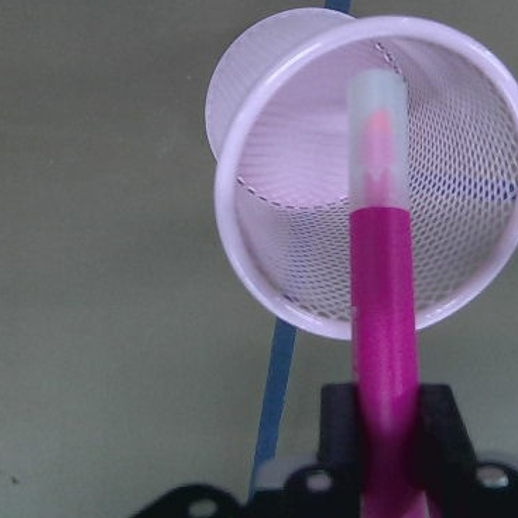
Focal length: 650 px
Am I to the right of the cup at (510, 153), meaning I should slide left? Return a boolean. False
how far forward along the tool axis is the cup at (510, 153) relative to the finger tips
Measure in mm. 32
How should the TCP move, along its own three axes, to reach the pen at (384, 260)? Measure in mm. left 1, then up 42, then forward 1
vertical gripper-frame offset to the cup at (510, 153)? Measure in mm. up 66
